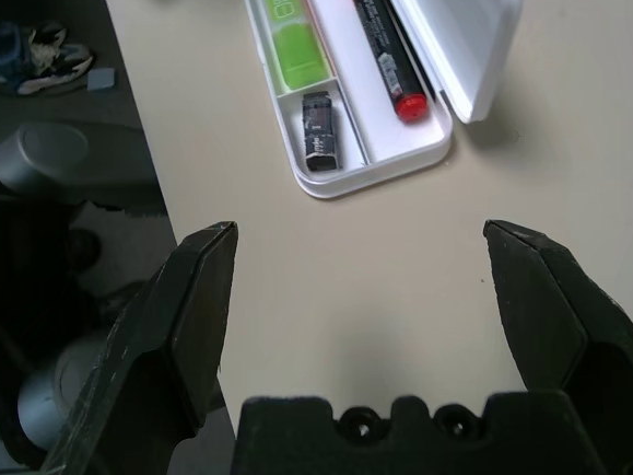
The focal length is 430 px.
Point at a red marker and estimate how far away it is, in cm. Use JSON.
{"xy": [406, 92], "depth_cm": 22.7}
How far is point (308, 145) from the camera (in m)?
0.226
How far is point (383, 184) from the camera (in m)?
0.225
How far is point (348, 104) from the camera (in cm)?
23.2
